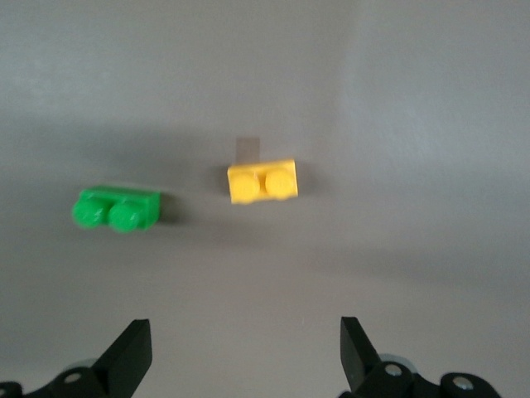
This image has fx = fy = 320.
The object referred to as the block @ (271,180) is roughly 63 mm long.
The block @ (271,180) is roughly 36 mm across.
Seen from the camera, the block @ (271,180) lies at a depth of 301 mm.
